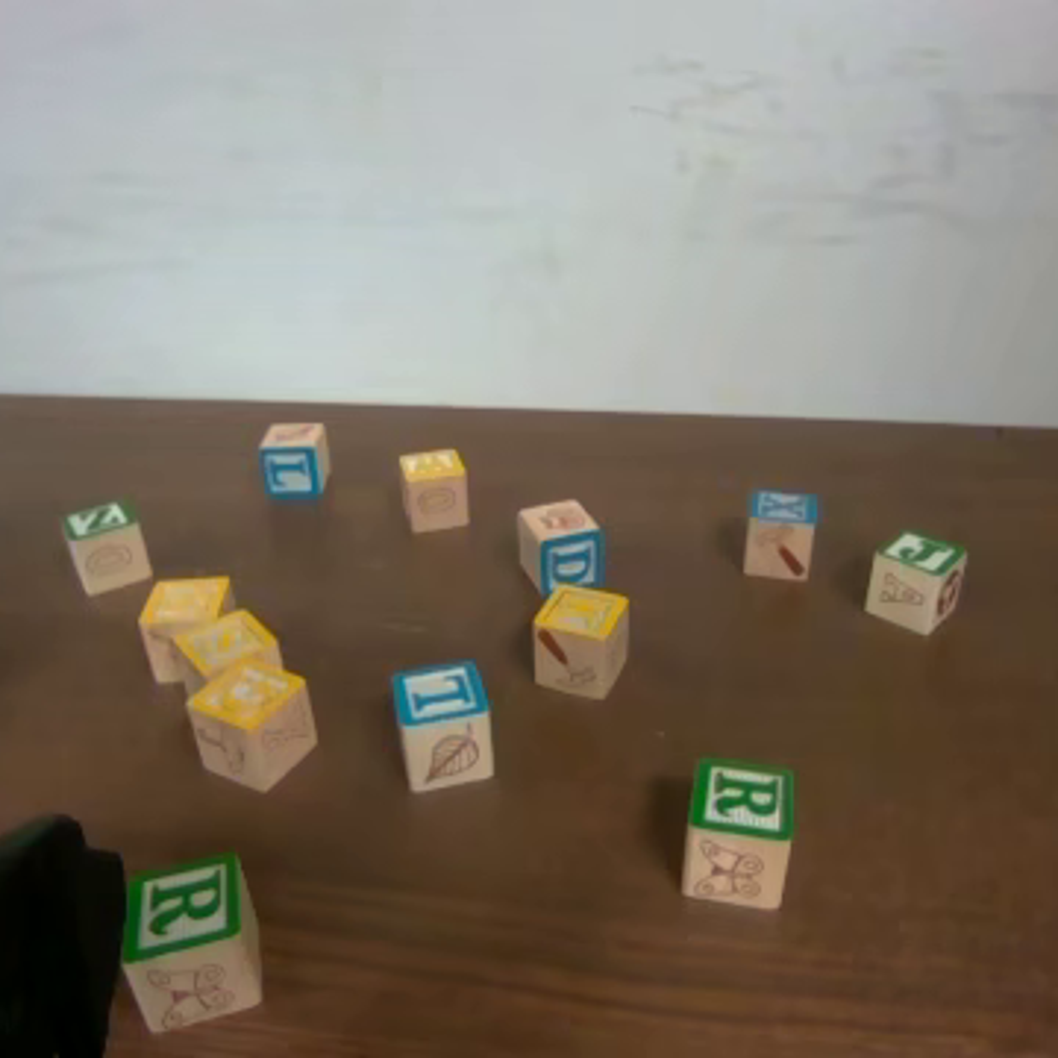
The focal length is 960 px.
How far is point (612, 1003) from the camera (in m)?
0.265
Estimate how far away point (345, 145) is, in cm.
56.0
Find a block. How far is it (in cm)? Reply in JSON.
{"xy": [736, 862], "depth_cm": 28.4}
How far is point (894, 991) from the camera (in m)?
0.266
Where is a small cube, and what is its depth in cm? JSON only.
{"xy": [918, 562], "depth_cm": 41.2}
